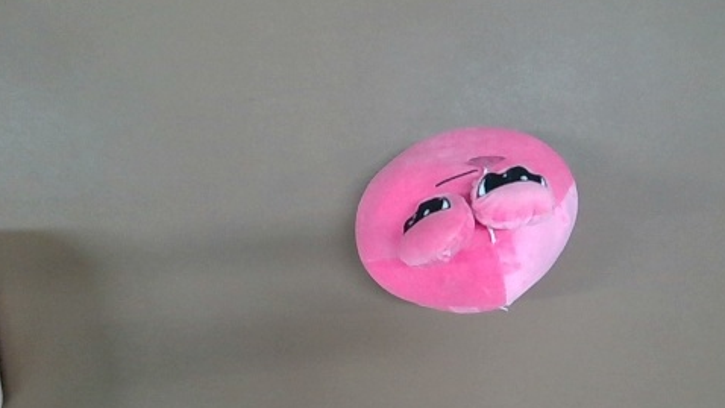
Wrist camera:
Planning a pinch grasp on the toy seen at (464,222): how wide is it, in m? 0.180 meters.
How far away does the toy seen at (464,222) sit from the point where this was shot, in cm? 39.2 centimeters.
